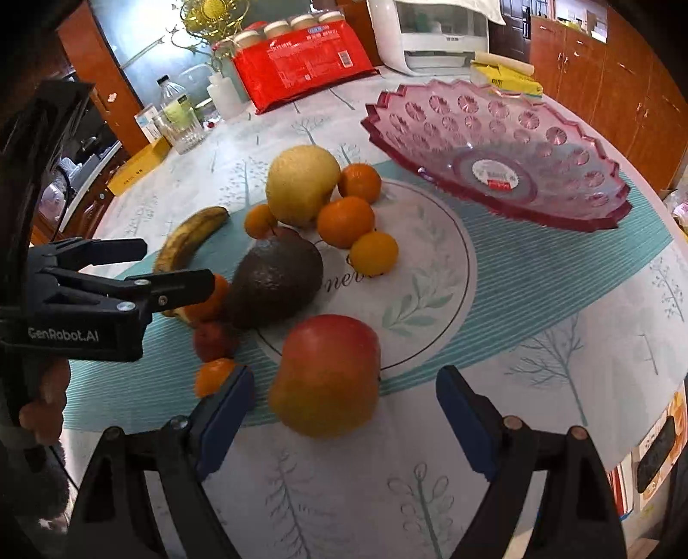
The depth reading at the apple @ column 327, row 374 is 0.116 metres.
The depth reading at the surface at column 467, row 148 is 0.257 metres.
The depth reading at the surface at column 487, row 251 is 0.195 metres.
